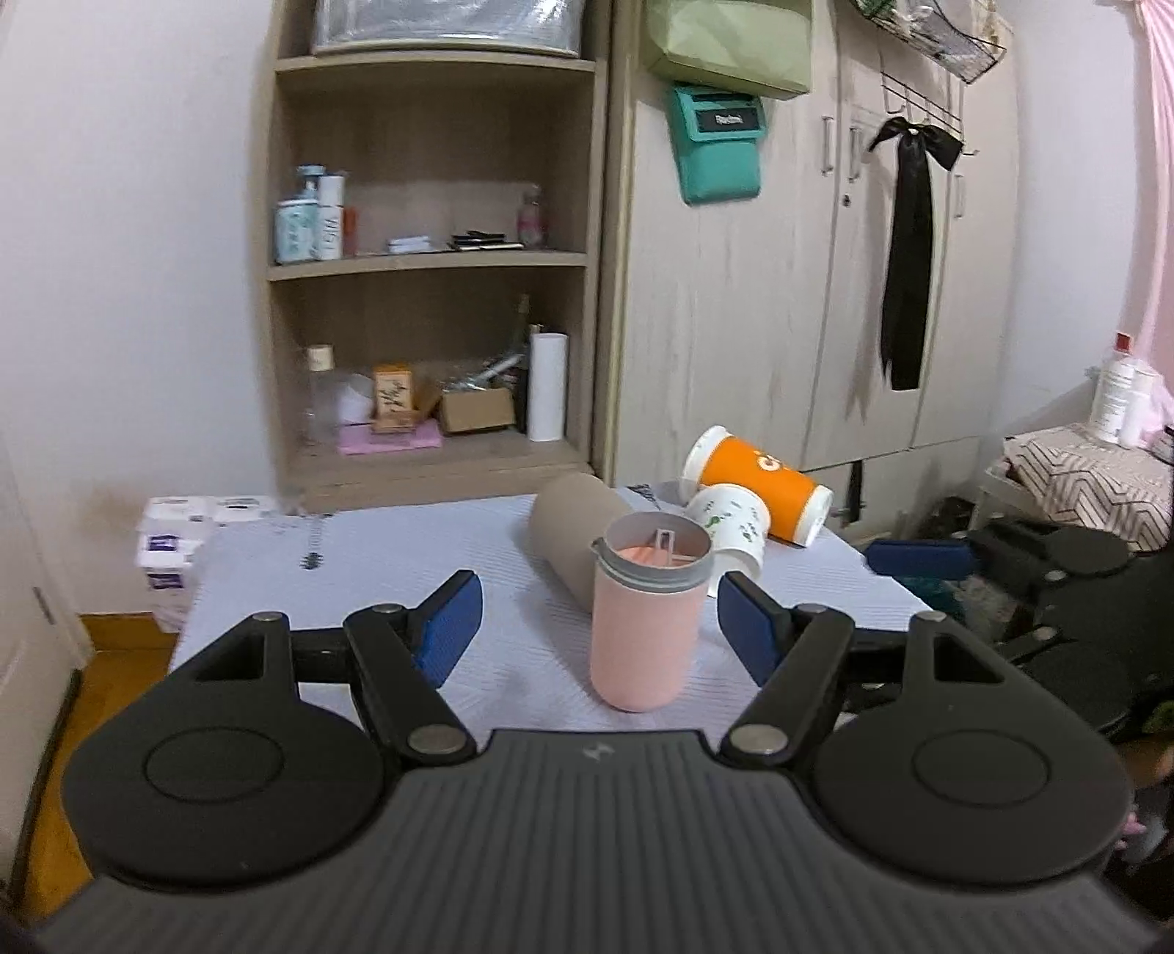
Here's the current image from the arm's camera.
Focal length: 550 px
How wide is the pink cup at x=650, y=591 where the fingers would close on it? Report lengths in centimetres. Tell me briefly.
Maybe 5.8 centimeters.
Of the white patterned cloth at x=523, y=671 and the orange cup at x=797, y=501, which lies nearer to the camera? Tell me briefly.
That's the white patterned cloth.
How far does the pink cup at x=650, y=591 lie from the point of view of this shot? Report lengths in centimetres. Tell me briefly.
Its depth is about 26.1 centimeters.
